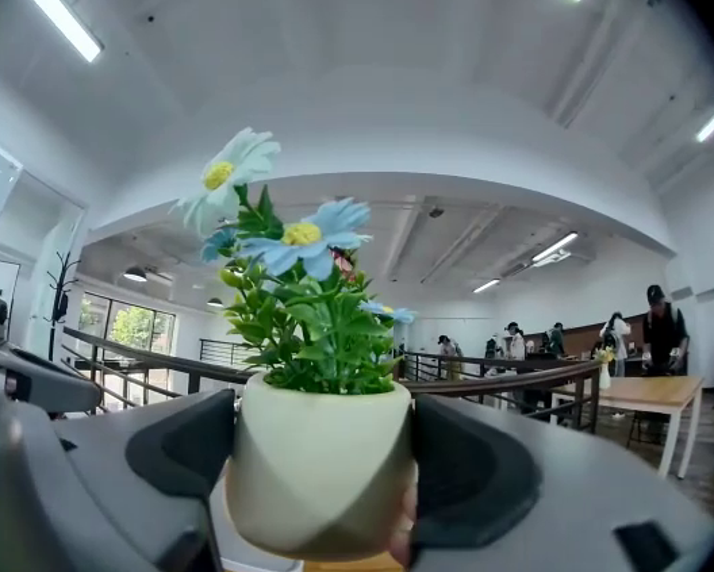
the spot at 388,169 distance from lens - 1.27 metres
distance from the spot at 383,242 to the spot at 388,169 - 4.43 metres
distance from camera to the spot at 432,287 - 7.74 metres
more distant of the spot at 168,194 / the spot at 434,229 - the spot at 434,229
